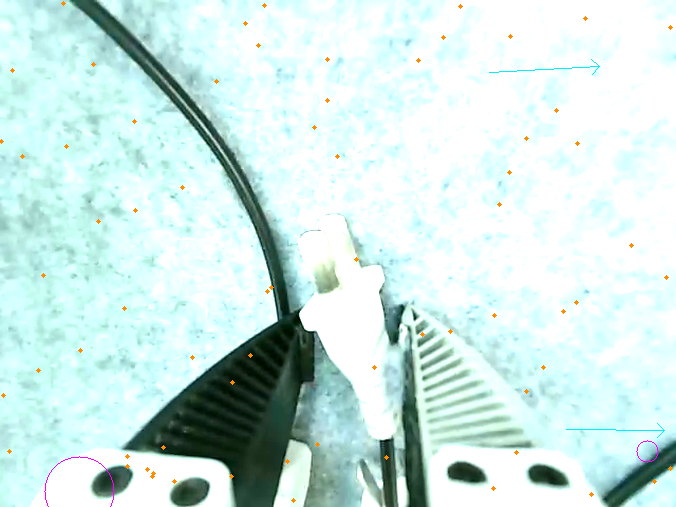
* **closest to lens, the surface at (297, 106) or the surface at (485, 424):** surface at (485, 424)
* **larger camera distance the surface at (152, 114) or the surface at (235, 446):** surface at (152, 114)
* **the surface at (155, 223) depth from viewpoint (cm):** 12.5
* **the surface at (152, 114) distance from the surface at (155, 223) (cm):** 2.8
